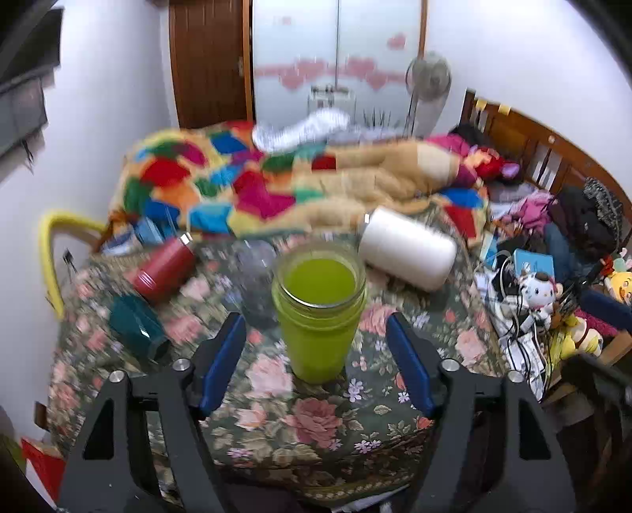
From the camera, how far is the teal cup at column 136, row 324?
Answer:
9.0 inches
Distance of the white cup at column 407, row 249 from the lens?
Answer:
12.0 inches
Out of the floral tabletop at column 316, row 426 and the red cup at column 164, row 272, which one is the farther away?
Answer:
the red cup
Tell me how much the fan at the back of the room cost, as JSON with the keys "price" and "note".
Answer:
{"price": null, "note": "The photo does not show what the fan cost."}
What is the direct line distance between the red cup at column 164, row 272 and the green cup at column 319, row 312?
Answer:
11.3 inches
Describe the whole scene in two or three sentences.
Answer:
A gripper with blue-padded fingers reaches toward a surface covered in floral fabric, where several cups or bottles stand or lie on their sides. Behind them is a colourful blanket on what looks like a bed with a wooden headboard, with a pile of clothes, toys and cables to the right. A brown door, a fan and pale panels decorated with hearts are at the back of the room.
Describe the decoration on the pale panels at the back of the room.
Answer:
They are decorated with pink hearts and a pink horizontal band.
